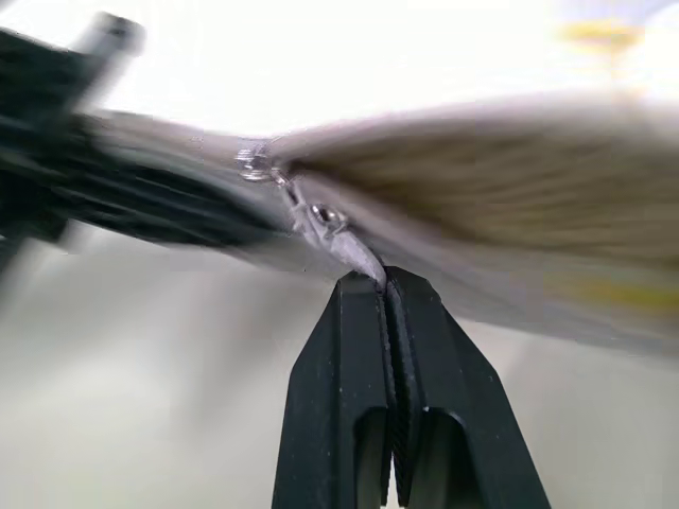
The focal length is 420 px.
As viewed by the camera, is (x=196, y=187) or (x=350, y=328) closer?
(x=350, y=328)

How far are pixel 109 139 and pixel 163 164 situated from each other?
1.5 cm

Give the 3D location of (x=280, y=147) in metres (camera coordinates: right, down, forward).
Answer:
(-0.011, -0.022, 0.087)

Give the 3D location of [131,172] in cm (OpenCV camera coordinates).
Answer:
(-5.2, -2.1, 10.8)

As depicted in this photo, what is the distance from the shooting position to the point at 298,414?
0.195ft

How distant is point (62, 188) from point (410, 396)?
107 mm

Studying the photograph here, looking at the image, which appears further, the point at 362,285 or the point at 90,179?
the point at 90,179

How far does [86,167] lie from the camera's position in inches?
4.27

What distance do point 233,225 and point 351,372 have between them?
63 mm

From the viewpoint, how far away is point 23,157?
10.8 cm

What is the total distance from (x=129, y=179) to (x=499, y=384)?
0.323ft

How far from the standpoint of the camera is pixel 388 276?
0.081 metres

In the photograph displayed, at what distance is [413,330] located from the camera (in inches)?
2.67

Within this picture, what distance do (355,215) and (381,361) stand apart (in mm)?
32

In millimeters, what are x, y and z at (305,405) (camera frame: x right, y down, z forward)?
(-4, 22, 60)

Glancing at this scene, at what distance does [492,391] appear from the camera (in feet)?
0.204

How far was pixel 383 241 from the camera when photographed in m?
0.087

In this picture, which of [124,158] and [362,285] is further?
[124,158]

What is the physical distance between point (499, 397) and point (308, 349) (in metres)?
0.030

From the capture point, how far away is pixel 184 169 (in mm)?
103

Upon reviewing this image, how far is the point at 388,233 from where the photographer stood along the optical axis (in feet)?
0.282
